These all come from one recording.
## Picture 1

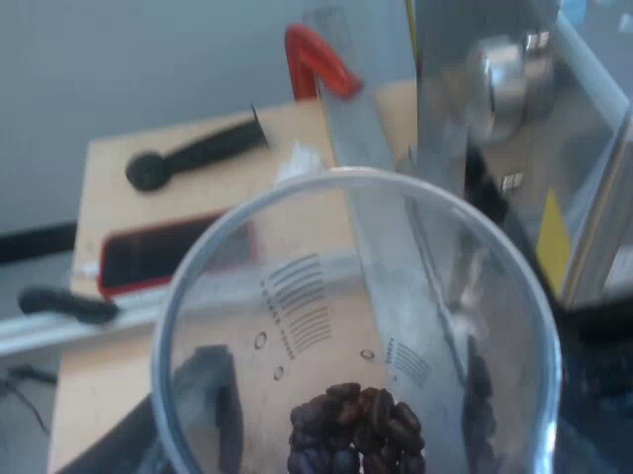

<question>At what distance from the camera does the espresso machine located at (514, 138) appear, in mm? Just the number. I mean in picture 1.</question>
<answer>270</answer>
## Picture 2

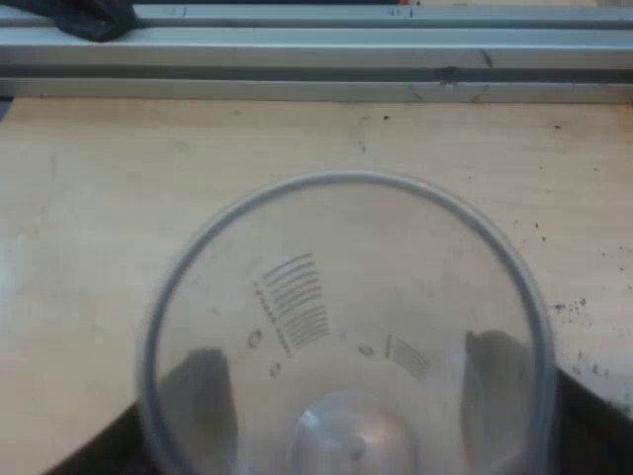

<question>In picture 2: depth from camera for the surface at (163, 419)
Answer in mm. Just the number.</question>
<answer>70</answer>
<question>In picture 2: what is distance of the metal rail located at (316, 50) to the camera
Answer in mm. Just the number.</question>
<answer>249</answer>
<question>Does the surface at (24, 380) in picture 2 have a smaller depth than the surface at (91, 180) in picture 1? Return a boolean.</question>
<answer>True</answer>
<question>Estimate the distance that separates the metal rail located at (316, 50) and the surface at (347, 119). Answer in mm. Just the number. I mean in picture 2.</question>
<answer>32</answer>
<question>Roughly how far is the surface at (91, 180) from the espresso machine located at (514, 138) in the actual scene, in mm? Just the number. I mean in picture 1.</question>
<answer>522</answer>
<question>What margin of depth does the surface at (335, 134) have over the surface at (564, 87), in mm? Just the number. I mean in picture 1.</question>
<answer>377</answer>
